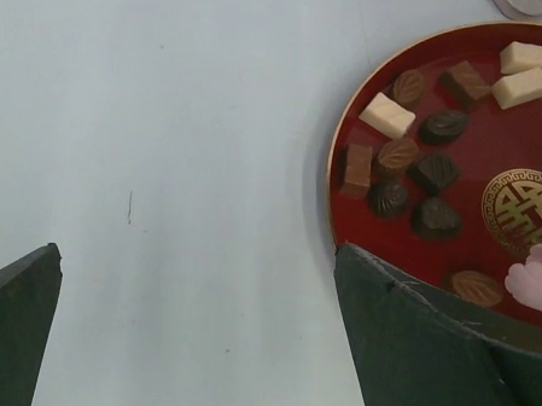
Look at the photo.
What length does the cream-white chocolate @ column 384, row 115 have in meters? 0.03 m
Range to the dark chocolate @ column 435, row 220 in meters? 0.32 m
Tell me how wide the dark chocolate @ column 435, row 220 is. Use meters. 0.03 m
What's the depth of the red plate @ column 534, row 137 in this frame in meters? 0.35 m
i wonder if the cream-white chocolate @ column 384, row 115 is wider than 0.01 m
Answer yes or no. Yes
